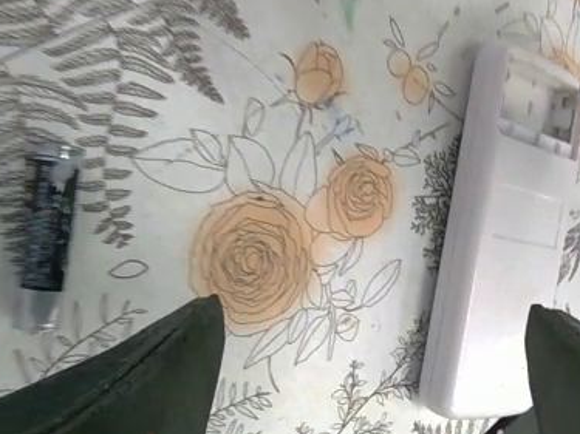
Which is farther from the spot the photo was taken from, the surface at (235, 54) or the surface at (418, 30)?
From the camera's viewpoint, the farther of the surface at (235, 54) and the surface at (418, 30) is the surface at (418, 30).
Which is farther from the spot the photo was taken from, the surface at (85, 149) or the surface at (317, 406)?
From the camera's viewpoint, the farther of the surface at (85, 149) and the surface at (317, 406) is the surface at (317, 406).
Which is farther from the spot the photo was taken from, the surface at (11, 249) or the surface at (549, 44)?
From the camera's viewpoint, the farther of the surface at (11, 249) and the surface at (549, 44) is the surface at (549, 44).
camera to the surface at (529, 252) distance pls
The estimated depth of the surface at (529, 252) from the camera is 9.1 inches.
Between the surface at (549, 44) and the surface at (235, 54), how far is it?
The estimated distance from the surface at (549, 44) to the surface at (235, 54) is 5.5 inches.
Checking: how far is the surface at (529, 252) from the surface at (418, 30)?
The estimated distance from the surface at (418, 30) to the surface at (529, 252) is 3.5 inches.
